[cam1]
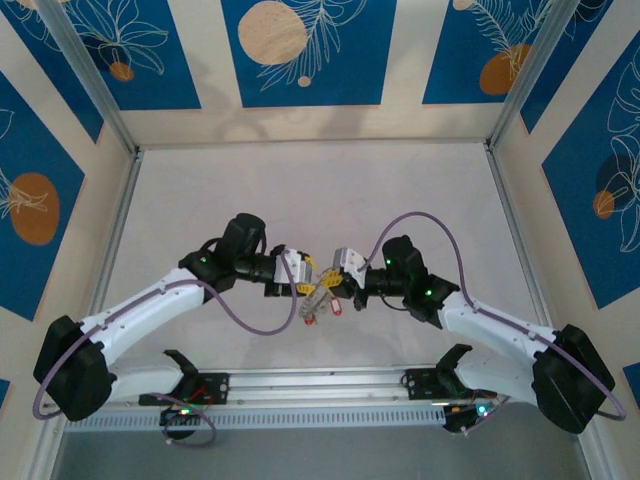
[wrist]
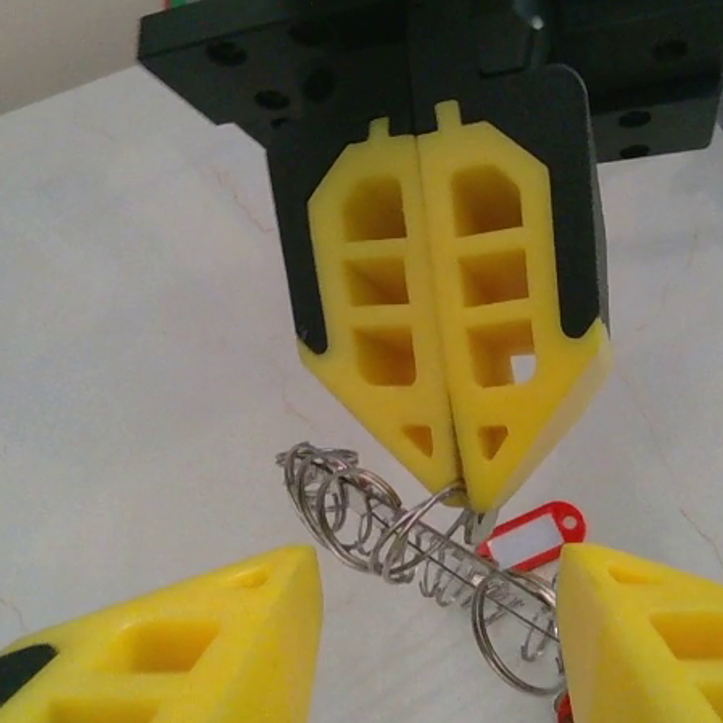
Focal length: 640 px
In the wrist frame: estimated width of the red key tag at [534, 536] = 0.9 inches
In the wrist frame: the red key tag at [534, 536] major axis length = 1.7 inches
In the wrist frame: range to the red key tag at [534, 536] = 10.6 inches
